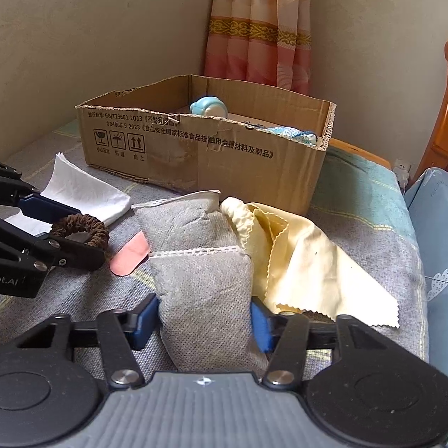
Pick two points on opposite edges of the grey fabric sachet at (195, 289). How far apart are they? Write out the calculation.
Physical size ≈ 5.5 cm
Endpoints: (159, 298), (252, 277)
Size in the image = sqrt((252 - 159)^2 + (298 - 277)^2) = 95 px
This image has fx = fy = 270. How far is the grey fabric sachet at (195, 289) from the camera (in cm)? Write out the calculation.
Depth = focal length * physical size / size in the image = 270 * 5.5 / 95 = 15.6 cm
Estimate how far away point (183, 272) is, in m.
0.153
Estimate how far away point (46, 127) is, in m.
0.387
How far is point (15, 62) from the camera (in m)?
0.265
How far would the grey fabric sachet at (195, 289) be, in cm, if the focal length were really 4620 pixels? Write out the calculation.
Depth = focal length * physical size / size in the image = 4620 * 5.5 / 95 = 267.5 cm
